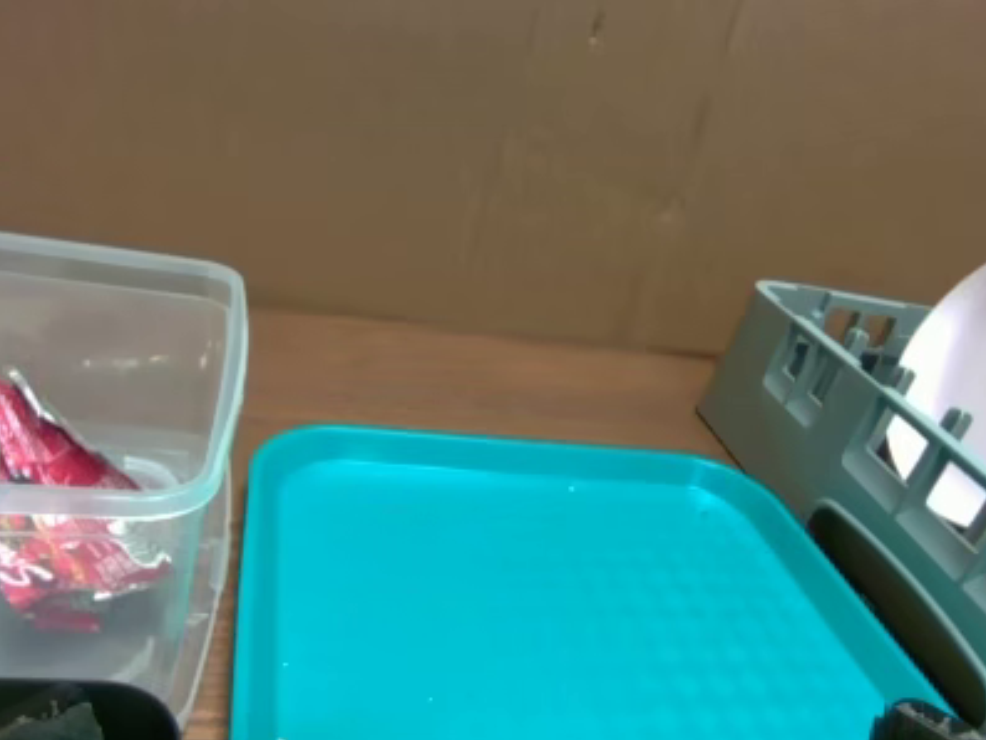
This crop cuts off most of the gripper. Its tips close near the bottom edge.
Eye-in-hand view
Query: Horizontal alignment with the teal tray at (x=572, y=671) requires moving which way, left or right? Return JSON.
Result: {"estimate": "right"}
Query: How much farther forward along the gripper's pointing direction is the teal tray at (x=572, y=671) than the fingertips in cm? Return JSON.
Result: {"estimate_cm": 19.4}
